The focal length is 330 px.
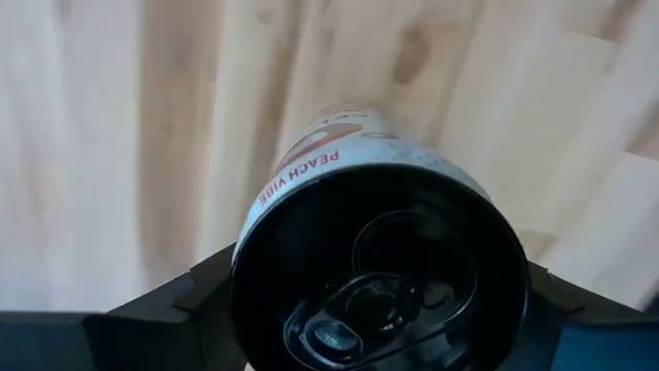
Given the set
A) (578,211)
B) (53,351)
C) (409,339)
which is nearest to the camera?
(53,351)

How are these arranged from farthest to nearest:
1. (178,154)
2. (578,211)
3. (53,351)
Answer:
(578,211), (178,154), (53,351)

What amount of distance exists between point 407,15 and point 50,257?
0.297 meters

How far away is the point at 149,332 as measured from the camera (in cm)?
4.5

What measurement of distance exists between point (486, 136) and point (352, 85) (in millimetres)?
92

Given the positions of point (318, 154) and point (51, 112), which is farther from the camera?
point (51, 112)

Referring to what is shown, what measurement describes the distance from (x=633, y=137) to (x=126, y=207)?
1.118 ft

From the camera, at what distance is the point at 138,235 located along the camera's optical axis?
0.239 meters

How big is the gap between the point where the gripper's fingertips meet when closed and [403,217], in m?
0.042

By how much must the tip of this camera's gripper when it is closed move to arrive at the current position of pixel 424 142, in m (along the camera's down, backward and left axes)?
(-0.048, -0.103, -0.049)

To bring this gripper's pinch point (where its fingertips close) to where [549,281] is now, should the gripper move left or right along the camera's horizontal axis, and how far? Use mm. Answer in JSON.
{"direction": "right", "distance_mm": 37}

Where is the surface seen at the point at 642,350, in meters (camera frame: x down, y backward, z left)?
(0.023, -0.046, -0.043)

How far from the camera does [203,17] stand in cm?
18.0

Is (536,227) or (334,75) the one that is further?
(536,227)

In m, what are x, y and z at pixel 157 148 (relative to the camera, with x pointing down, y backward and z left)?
(-0.025, -0.212, 0.112)

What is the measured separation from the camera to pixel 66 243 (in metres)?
0.241

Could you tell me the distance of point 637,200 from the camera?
0.232 metres

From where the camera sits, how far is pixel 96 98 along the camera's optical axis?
198 mm

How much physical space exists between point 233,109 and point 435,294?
0.553 ft

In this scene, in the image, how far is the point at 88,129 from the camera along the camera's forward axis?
0.205 metres

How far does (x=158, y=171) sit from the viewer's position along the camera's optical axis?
0.218 metres

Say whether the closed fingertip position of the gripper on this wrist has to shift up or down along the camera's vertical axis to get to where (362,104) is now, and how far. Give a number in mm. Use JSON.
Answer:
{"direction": "up", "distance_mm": 70}

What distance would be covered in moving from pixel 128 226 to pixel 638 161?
352 mm

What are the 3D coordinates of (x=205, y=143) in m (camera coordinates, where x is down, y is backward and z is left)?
(-0.028, -0.211, 0.080)

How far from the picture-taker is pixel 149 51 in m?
0.187

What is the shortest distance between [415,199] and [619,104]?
21.6 cm

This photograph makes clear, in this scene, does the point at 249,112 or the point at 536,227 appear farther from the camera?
the point at 536,227
